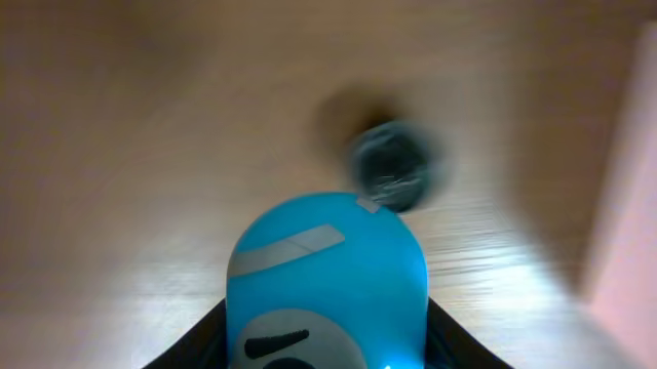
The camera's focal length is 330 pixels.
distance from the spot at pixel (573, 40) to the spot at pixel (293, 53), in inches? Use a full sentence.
The actual distance between the spot at pixel (573, 40) and the spot at pixel (293, 53) is close to 5.8 in.

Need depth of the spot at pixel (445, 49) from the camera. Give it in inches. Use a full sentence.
The estimated depth of the spot at pixel (445, 49) from the camera is 6.9 in.

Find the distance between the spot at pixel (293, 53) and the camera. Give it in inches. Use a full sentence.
The distance from the camera to the spot at pixel (293, 53) is 6.9 in.

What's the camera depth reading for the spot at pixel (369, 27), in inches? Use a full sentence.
The camera is separated from the spot at pixel (369, 27) by 6.7 in.

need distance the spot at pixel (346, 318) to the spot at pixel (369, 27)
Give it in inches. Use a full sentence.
The real-world distance between the spot at pixel (346, 318) and the spot at pixel (369, 27) is approximately 6.0 in.

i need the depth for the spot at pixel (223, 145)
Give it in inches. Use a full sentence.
The spot at pixel (223, 145) has a depth from the camera of 7.7 in.

